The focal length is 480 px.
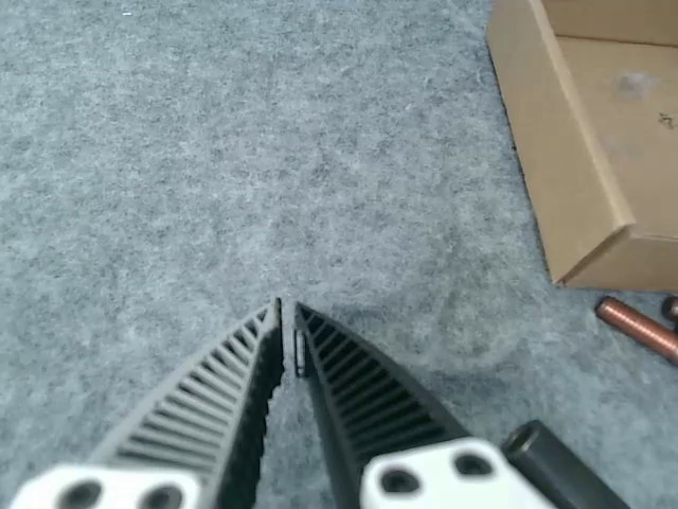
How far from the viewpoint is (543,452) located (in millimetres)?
140

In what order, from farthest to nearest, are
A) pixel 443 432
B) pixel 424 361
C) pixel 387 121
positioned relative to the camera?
pixel 387 121
pixel 424 361
pixel 443 432

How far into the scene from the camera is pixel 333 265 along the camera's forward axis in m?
0.186

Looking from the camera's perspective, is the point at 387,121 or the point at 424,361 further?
the point at 387,121

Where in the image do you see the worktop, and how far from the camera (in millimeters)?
(213,159), 213 millimeters

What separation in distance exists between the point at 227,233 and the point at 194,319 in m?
0.038

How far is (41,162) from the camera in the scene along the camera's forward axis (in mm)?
208

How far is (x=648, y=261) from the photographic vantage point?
0.521 feet

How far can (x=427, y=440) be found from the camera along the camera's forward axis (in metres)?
0.081

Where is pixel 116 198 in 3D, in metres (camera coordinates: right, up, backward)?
(-0.092, 0.024, -0.199)

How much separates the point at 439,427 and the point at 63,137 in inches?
8.35

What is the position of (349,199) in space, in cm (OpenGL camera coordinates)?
(0.5, 2.5, -20.4)

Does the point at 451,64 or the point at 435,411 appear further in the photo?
the point at 451,64

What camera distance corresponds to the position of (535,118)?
199 millimetres

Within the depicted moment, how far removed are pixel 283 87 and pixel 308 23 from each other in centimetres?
5.3

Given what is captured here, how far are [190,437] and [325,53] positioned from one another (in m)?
0.221

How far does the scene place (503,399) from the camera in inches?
6.38

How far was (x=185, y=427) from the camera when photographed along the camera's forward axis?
0.281 feet
